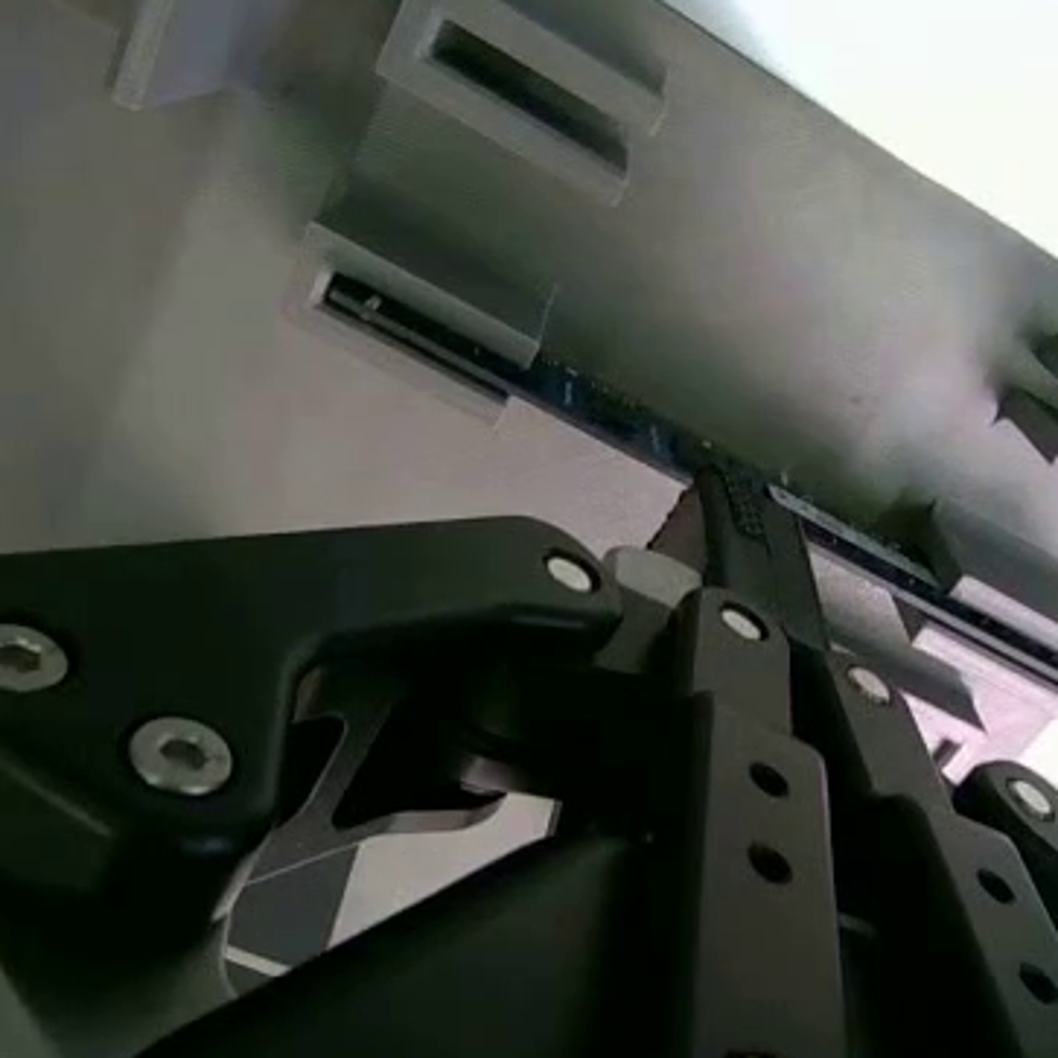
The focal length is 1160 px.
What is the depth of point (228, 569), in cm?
9.5
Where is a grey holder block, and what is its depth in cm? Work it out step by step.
Position in the image: (461, 51)
Endpoints: (397, 14), (634, 147)
Size in the image = √((634 − 397)² + (147 − 14)²) = 272 px
True size ≈ 3.5 cm
Distance from the camera = focal length × true size / size in the image = 1160 × 3.5 / 272 = 14.9 cm
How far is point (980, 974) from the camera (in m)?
0.085
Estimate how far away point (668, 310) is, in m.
0.185
